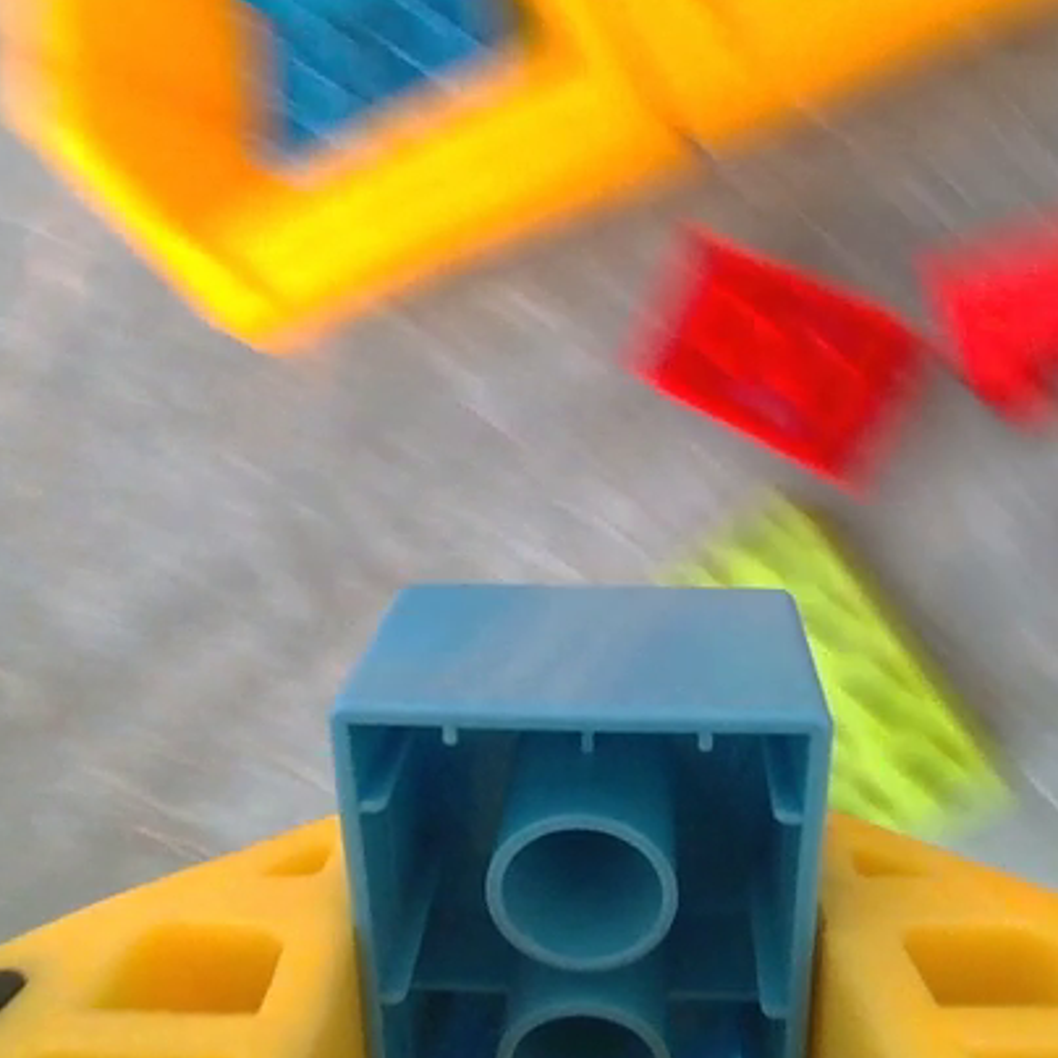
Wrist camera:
Reading across the image the way English is read, which one comes earlier, the red two-by-two studded plastic brick seen at (792, 360) or the small blue lego seen at (582, 771)?
the small blue lego
Would `dist(the red two-by-two studded plastic brick seen at (792, 360)) < dist(the small blue lego seen at (582, 771))` evaluate to true, with dist measured from the camera?
no
To carry something from the red two-by-two studded plastic brick seen at (792, 360) over to the small blue lego seen at (582, 771), which direction in the camera image does the arm travel, right or left?
left
